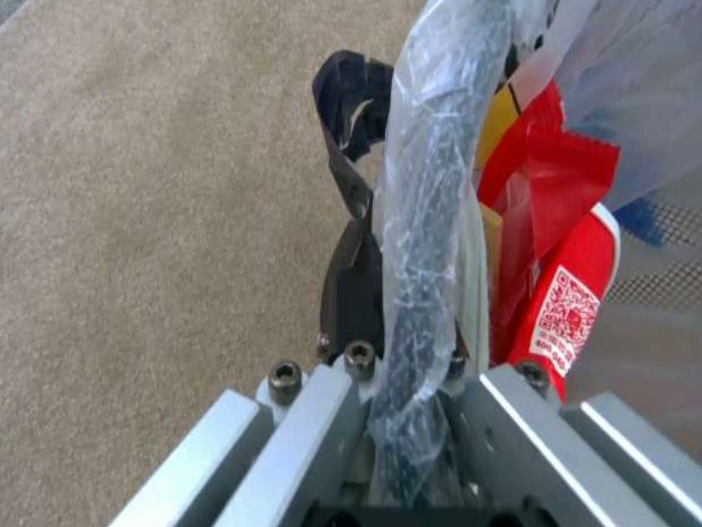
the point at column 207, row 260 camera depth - 41.5 cm.
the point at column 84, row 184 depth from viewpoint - 42.6 cm.
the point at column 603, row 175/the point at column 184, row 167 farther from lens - The point at column 184, row 167.
